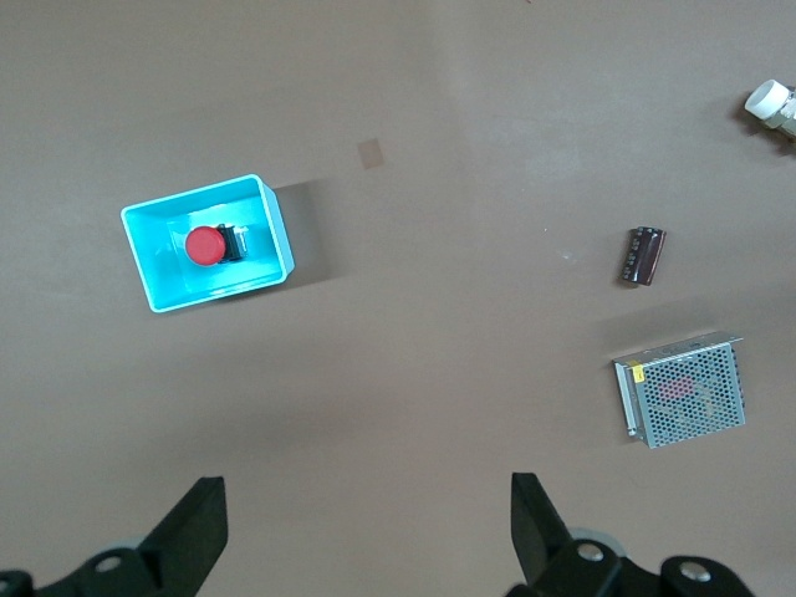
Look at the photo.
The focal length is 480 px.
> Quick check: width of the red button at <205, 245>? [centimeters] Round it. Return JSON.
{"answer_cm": 4}
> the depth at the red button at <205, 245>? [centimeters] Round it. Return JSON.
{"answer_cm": 47}
